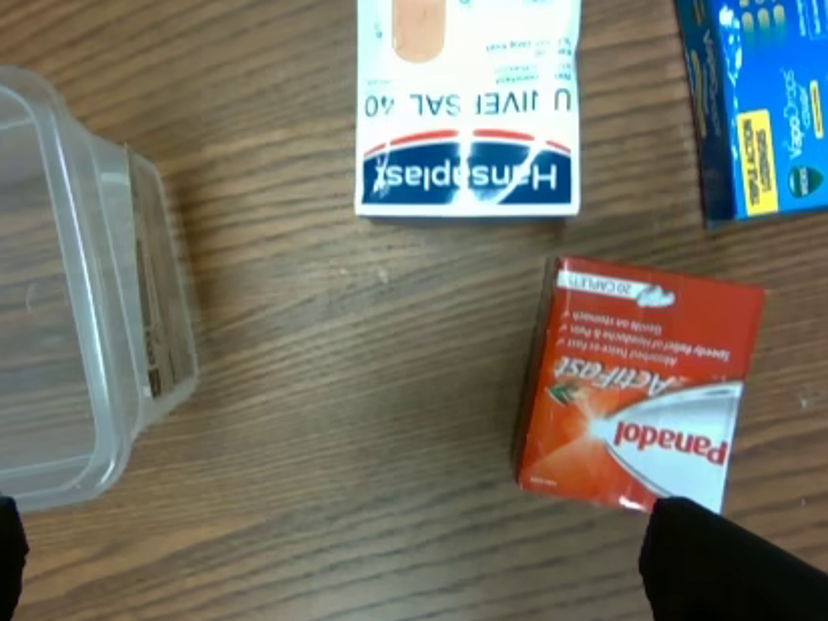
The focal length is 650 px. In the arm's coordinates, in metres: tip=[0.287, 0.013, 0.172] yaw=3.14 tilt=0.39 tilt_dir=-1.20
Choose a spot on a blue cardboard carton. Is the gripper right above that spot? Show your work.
Blue cardboard carton: pixel (826, 17)
Spot straight below the gripper: (389, 350)
Gap right in the picture: about 0.146 m
Gap up in the picture: about 0.120 m
Picture right, in the arm's axes = (cos(yaw), sin(yaw)) = (cos(3.14), sin(3.14)) = (-1.000, 0.002)
Picture up, in the arm's axes = (-sin(yaw), cos(yaw)) = (-0.002, -1.000)
Move = gap right * picture right + gap up * picture up = 0.146 * (-1.000, 0.002) + 0.120 * (-0.002, -1.000) = (-0.146, -0.120) m
New position = tip + move = (0.287, 0.013) + (-0.146, -0.120) = (0.141, -0.107) m
Distance to move = sqrt((-0.146)^2 + (-0.120)^2) = 0.189 m
Lined up (within 0.02 m)? 0.189 >= 0.02, so no
